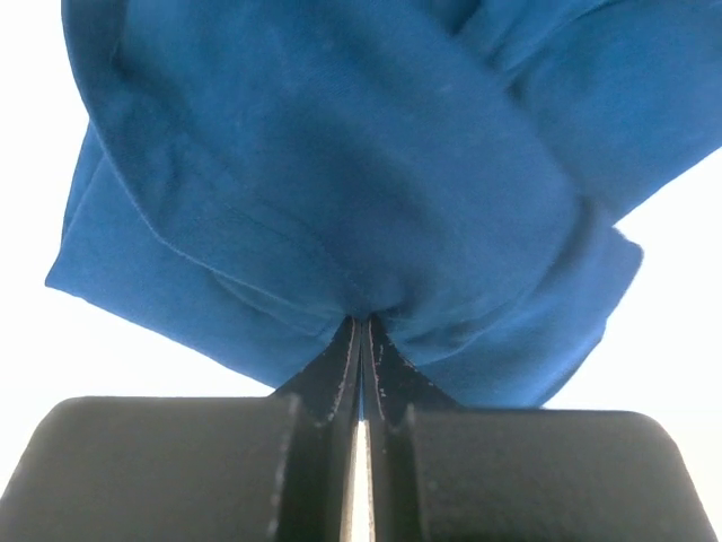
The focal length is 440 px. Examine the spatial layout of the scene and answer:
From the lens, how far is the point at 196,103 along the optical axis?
140mm

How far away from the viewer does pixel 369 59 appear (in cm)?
13.2

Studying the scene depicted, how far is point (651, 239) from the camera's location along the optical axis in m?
0.220

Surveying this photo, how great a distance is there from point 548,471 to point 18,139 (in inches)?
7.90

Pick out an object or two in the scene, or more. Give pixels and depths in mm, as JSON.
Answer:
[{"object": "navy t-shirt", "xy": [339, 168], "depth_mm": 144}]

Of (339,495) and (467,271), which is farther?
(467,271)

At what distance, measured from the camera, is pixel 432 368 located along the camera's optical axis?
0.539 ft

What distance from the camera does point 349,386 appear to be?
0.089 metres

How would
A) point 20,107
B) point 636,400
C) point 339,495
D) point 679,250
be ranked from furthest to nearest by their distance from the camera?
1. point 636,400
2. point 679,250
3. point 20,107
4. point 339,495

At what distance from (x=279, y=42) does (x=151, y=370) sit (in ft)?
0.502

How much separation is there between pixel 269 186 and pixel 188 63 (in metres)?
0.044

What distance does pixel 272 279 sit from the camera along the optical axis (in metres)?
0.148

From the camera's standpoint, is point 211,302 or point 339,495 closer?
point 339,495

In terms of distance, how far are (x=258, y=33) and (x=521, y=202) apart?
0.098m

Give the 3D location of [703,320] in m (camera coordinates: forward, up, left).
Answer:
(0.245, -0.029, -0.188)

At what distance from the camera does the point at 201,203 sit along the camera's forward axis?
144 mm

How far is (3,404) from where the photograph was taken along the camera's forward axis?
0.196 metres

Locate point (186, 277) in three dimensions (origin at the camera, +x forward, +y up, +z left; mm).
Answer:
(158, -3, 64)
